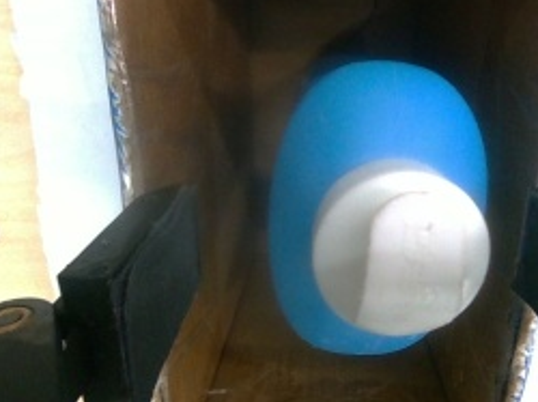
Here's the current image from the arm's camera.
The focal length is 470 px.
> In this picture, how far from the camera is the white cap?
7.7 cm
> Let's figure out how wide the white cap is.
3.1 cm
